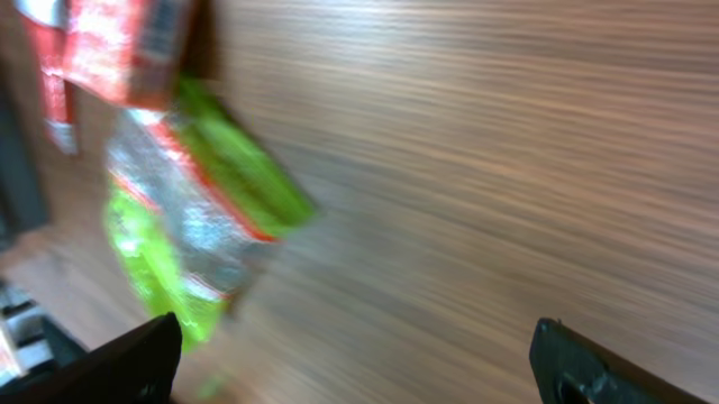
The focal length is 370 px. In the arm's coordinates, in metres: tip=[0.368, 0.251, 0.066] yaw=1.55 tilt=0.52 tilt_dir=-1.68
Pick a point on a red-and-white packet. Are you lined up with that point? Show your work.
Red-and-white packet: pixel (126, 33)
Spot straight below the gripper: (444, 226)
Error right in the image ≈ -0.145 m
Error up in the image ≈ 0.077 m
Image right, in the arm's axes = (cos(yaw), sin(yaw)) = (cos(1.55), sin(1.55)) = (0.021, 1.000)
Image up, in the arm's axes = (-sin(yaw), cos(yaw)) = (-1.000, 0.021)
Move = error right · image right + error up · image up = -0.145 · (0.021, 1.000) + 0.077 · (-1.000, 0.021) = (-0.080, -0.143) m
Target = tip + move = (0.368, 0.251) + (-0.080, -0.143) = (0.288, 0.108) m
Length of the move = √((-0.080)² + (-0.143)²) = 0.164 m
Lined up (within 0.02 m)? 0.164 ≥ 0.02, so no
